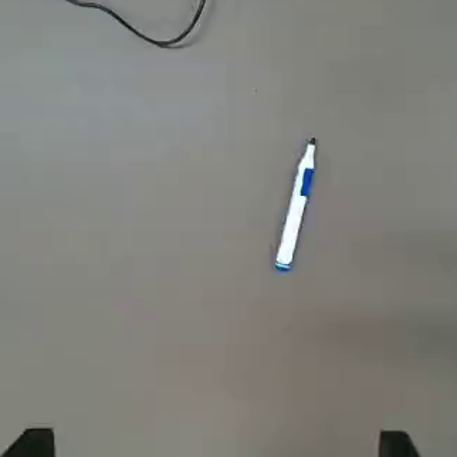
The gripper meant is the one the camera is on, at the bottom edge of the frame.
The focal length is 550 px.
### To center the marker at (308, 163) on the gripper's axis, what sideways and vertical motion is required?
Right 6.0 cm / up 9.6 cm.

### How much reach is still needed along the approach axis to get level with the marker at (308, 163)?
41.2 cm.

